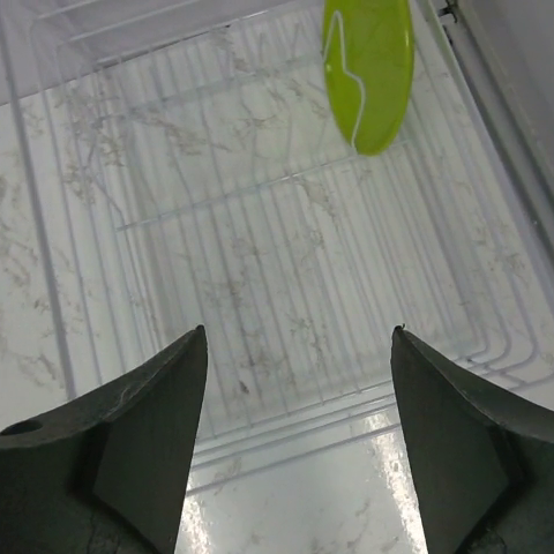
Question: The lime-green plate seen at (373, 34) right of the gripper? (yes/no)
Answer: yes

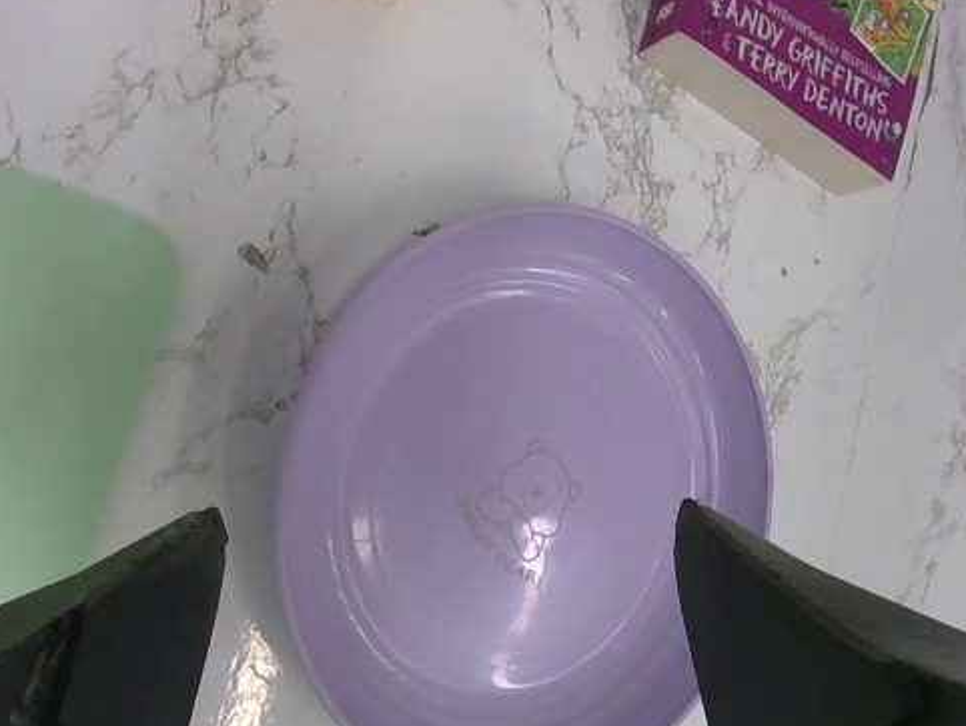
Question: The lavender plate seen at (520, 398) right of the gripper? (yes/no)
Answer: yes

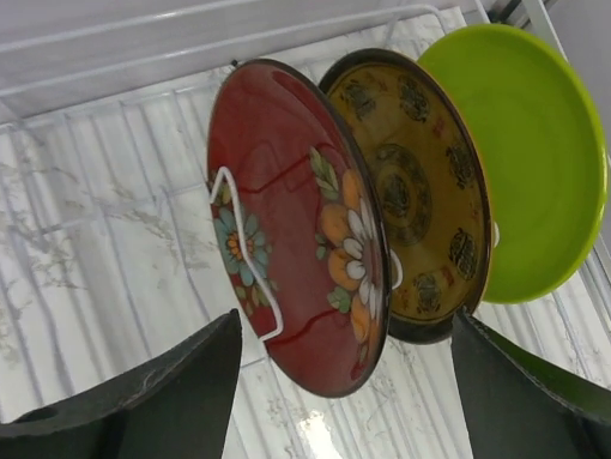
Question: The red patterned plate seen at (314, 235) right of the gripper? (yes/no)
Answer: no

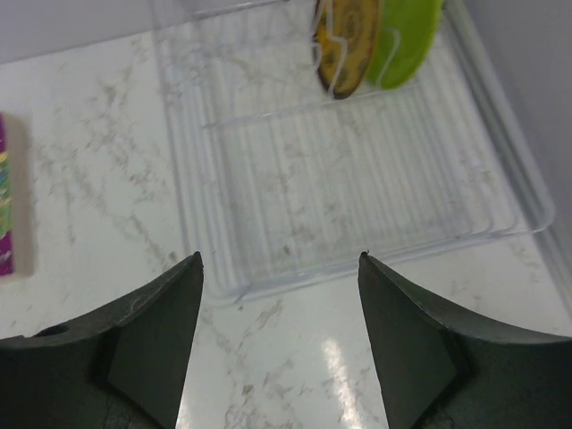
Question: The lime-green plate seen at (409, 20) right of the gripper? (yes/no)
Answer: yes

